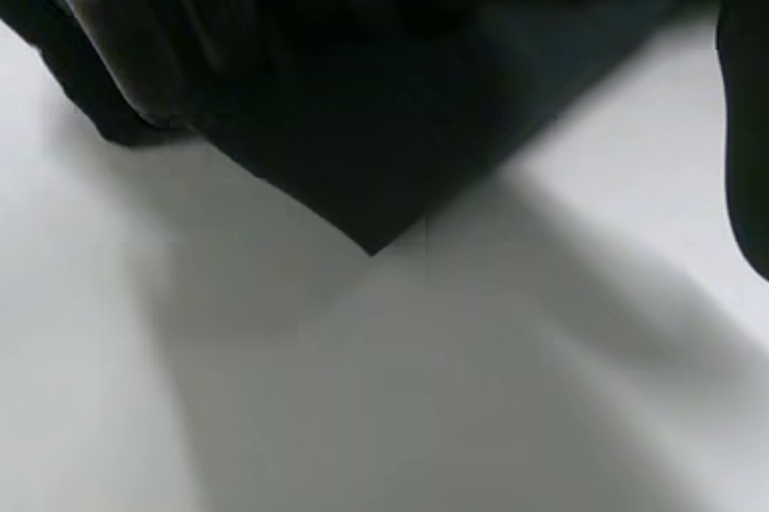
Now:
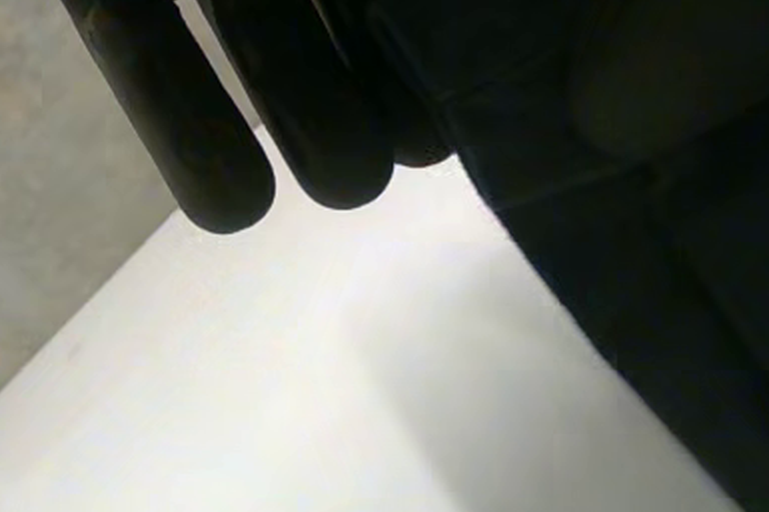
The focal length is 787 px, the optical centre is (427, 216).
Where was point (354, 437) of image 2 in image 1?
out of view
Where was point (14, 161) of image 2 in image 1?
out of view
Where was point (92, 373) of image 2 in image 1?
out of view
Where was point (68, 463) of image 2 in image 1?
out of view
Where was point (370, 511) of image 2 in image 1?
out of view
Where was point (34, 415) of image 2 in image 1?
out of view
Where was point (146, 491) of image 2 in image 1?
out of view
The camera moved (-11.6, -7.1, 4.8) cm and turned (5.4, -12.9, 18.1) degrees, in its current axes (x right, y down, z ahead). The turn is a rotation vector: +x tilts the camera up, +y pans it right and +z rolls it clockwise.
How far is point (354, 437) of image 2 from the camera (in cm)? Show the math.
Same point in image 1: out of view, so can't triangulate
Estimated depth ~ 33.0 cm
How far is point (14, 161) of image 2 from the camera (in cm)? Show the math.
Same point in image 1: out of view, so can't triangulate
Estimated depth ~ 59.4 cm
